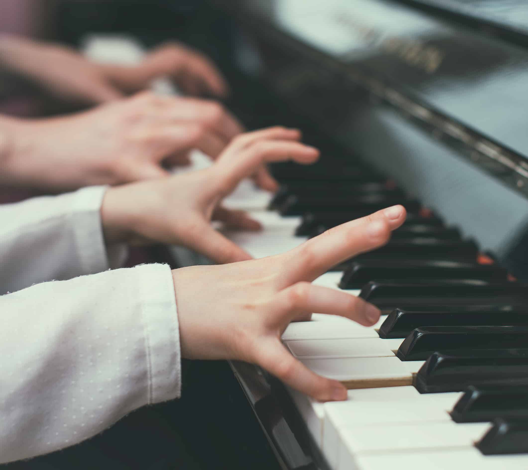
estimated width of the black piano key at (416, 272) (mm):
10
max dimension of the black piano key at (416, 272) (mm):
85
the white piano key at (405, 438) distance from viewpoint (mm):
323
the black piano key at (416, 272) or the shirt cuff at (161, 331) in front:
shirt cuff
